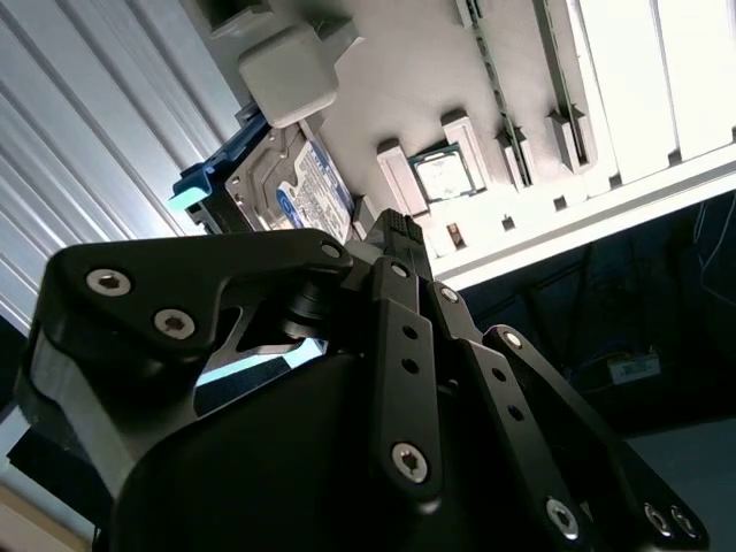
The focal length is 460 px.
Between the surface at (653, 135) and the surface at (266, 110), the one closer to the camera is the surface at (266, 110).
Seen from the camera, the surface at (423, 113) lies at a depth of 11.8 in.
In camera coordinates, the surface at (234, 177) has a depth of 7.2 in.
